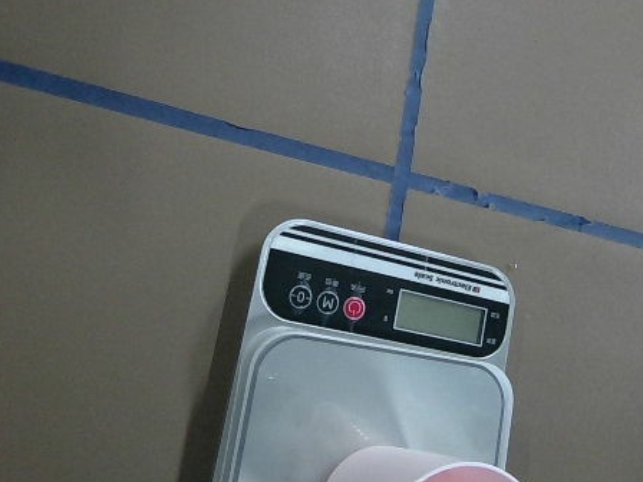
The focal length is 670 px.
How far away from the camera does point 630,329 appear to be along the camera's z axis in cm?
41.9

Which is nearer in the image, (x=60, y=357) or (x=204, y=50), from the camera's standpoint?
(x=60, y=357)

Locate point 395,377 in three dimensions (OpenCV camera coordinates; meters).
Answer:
(0.037, 0.068, 0.331)

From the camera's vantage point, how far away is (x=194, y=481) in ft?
1.07

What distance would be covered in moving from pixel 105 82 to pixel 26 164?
53 mm

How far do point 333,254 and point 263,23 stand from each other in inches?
5.03

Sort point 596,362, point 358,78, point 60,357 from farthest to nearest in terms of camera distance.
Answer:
point 596,362
point 358,78
point 60,357

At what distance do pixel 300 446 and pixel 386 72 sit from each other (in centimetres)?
20.7

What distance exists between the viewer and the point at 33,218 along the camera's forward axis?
1.022ft

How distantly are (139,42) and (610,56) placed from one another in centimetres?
29.8

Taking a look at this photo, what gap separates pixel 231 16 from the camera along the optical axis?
1.144 feet

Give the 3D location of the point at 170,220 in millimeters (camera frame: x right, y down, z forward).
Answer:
(-74, -10, 331)

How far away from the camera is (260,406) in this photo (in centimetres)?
30.9

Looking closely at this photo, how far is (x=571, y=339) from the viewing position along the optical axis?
404mm

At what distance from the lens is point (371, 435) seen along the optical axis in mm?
324

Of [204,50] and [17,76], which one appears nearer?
[17,76]

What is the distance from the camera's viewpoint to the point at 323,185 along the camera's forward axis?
0.36 m

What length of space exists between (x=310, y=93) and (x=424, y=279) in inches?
4.59

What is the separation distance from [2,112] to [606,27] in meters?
0.36

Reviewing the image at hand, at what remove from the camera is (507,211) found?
0.40 m

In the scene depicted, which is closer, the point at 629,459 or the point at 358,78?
the point at 358,78

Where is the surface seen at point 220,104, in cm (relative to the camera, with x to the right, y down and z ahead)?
(-5.1, -7.0, 34.3)

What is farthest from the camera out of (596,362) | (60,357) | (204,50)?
(596,362)
